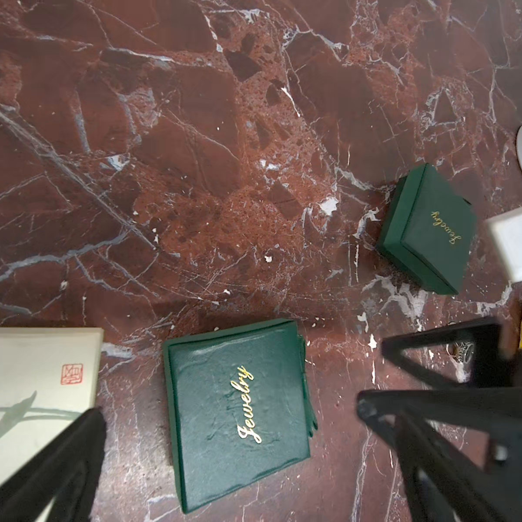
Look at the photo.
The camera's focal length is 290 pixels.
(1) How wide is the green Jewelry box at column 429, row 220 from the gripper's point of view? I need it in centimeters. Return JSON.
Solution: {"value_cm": 8.8}
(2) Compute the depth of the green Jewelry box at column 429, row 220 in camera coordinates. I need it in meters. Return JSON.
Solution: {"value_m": 0.262}
